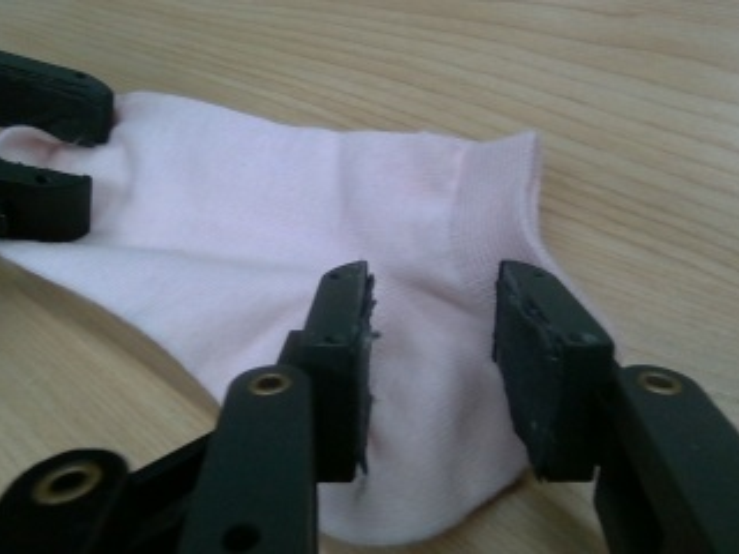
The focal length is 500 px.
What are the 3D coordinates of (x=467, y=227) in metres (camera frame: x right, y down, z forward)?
(0.021, -0.010, 0.104)

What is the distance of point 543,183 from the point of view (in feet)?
0.432

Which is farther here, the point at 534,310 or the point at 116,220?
the point at 116,220

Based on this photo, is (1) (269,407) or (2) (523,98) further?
(2) (523,98)

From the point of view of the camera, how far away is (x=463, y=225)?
11.6 centimetres

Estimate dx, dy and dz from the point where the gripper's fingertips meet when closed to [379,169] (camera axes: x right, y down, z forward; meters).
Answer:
(-0.012, -0.035, 0.020)

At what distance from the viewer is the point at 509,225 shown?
96mm

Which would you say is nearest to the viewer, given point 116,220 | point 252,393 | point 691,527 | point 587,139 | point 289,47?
point 691,527

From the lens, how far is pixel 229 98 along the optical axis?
0.611ft

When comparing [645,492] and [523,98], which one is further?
[523,98]

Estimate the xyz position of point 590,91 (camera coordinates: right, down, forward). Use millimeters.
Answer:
(65, -55, 144)

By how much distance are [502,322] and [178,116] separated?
12.9 centimetres

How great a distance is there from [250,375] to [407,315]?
0.042m

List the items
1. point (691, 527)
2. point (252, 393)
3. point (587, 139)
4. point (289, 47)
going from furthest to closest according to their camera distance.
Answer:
point (289, 47), point (587, 139), point (252, 393), point (691, 527)

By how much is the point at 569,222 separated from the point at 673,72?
0.061m

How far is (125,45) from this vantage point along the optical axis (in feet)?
0.743

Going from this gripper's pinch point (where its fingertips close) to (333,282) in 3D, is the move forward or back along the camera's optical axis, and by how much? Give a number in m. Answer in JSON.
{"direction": "back", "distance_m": 0.023}

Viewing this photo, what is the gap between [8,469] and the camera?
128mm

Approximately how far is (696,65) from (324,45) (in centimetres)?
12.5

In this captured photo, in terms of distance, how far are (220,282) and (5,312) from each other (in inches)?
3.66

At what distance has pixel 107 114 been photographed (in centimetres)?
17.2

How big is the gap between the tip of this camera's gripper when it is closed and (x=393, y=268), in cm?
1.3

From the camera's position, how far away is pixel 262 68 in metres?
0.192

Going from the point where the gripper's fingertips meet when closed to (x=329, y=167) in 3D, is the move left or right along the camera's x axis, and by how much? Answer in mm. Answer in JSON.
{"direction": "left", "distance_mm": 25}

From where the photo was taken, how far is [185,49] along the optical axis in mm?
212

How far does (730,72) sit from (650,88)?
2.2cm

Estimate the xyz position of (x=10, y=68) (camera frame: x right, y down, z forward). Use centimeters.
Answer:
(-11.3, -6.6, 16.3)
